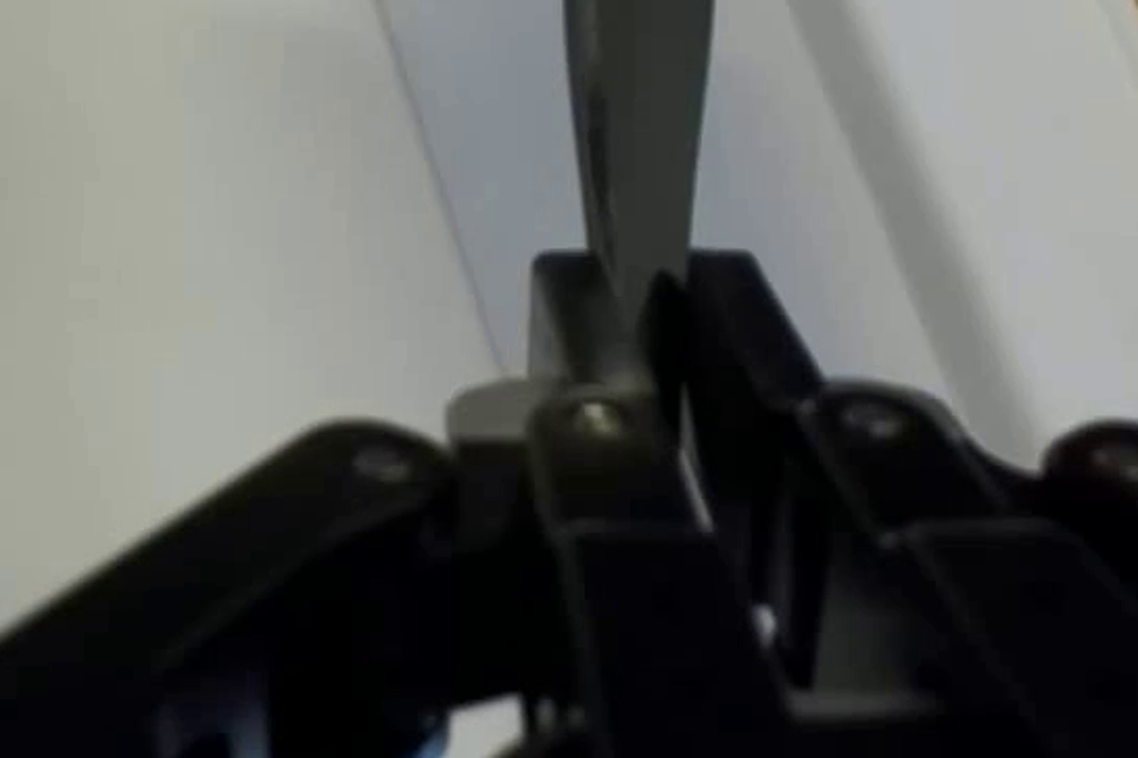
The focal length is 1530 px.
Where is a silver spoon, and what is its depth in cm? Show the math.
Position in the image: (644, 17)
Opposite edges: (573, 108), (704, 108)
Span in pixels = 704 − 573 = 131 px
True span ≈ 1.5 cm
Depth = focal length × true span / span in pixels = 1530 × 1.5 / 131 = 17.5 cm
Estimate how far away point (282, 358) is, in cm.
32.1
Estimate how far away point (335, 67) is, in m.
0.372
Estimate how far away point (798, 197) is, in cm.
50.9
